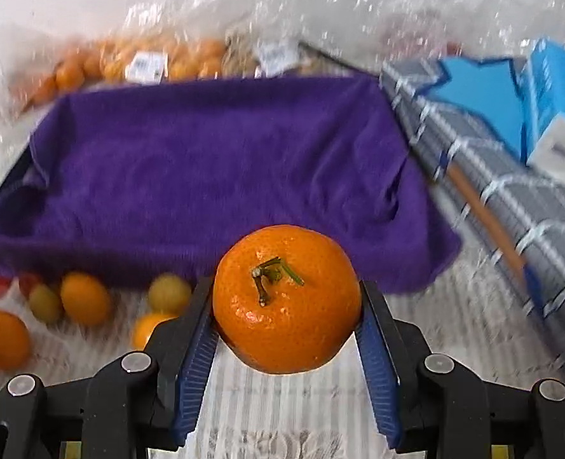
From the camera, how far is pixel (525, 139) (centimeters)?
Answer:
28.1 cm.
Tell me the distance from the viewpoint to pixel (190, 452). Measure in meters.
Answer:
0.179 m.
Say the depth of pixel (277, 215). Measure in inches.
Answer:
10.9 in.
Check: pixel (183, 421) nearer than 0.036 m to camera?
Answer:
No.
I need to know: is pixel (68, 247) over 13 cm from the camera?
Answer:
Yes.
